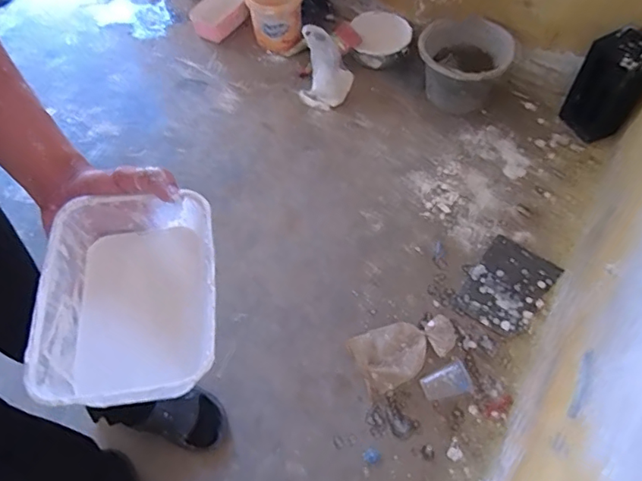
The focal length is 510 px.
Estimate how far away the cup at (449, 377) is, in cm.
105.3
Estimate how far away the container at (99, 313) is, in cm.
39.4
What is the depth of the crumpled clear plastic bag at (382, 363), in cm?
110.0
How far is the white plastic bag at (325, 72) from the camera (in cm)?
144.2
